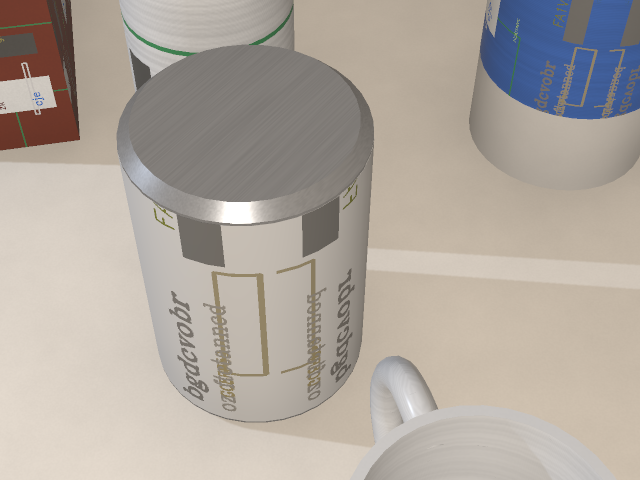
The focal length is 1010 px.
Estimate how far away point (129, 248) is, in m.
0.40
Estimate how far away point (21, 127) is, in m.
0.43
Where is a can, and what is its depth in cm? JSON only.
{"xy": [251, 226], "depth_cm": 26.8}
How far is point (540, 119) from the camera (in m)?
0.40
